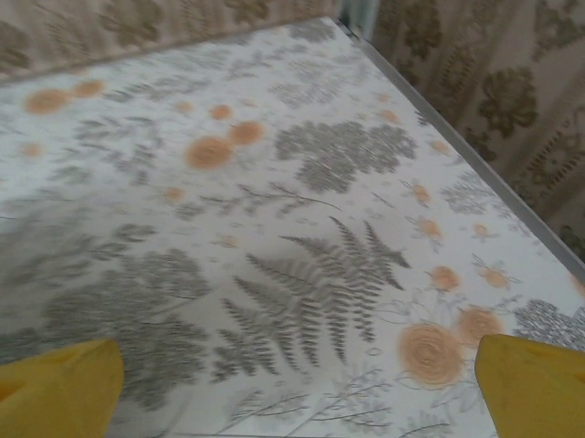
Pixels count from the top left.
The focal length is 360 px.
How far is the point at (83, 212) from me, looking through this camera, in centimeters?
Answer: About 27.9 centimeters from the camera.
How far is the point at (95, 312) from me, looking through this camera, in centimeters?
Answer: About 23.6 centimeters from the camera.
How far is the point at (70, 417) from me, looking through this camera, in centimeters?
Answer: About 7.4 centimeters from the camera.
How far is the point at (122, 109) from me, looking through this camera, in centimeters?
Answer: About 34.6 centimeters from the camera.
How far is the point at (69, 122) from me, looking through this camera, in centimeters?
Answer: About 33.4 centimeters from the camera.
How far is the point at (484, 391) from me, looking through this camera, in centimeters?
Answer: About 9.1 centimeters from the camera.
